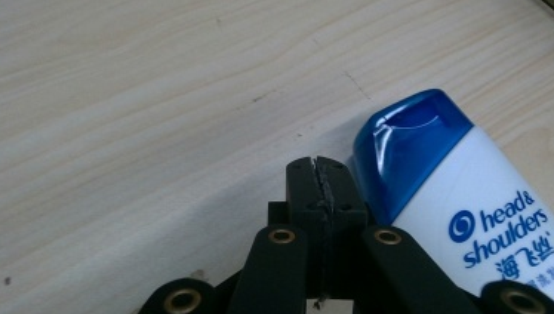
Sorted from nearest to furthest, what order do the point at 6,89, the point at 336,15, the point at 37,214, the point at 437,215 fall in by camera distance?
the point at 437,215, the point at 37,214, the point at 6,89, the point at 336,15

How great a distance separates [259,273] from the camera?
0.059 metres

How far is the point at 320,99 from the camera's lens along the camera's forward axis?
154 millimetres

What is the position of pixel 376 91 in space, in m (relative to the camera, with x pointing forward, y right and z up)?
(0.158, 0.050, 0.033)

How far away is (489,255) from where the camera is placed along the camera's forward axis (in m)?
0.091

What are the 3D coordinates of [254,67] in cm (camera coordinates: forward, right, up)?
(15.9, -1.1, 4.4)

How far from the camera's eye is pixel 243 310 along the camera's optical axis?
0.050 metres

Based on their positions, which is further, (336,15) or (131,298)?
(336,15)

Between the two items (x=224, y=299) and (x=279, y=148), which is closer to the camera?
(x=224, y=299)

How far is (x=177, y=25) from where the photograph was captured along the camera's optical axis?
0.549 ft

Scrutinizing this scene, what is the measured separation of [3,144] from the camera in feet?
0.438

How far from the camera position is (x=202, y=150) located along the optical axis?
0.138m

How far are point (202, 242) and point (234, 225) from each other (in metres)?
0.014

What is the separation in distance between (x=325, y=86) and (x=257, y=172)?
5.6cm

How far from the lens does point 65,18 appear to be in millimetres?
164

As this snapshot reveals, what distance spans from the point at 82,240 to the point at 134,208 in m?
0.021

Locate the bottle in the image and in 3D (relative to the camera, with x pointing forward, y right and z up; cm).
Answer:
[476,214], at (9.6, 6.1, -1.7)

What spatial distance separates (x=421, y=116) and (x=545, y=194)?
8.2 cm
